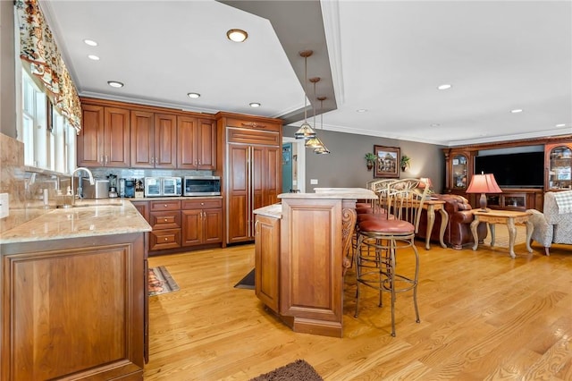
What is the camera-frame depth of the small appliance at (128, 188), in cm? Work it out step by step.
Opposite edges: (127, 178), (127, 197)
Real span across the line of sight ≈ 29.7 cm
Span in pixels = 197 - 178 = 19 px
Focal length ≈ 280 px
Depth = focal length × real span / span in pixels = 280 × 29.7 / 19 = 437.7 cm
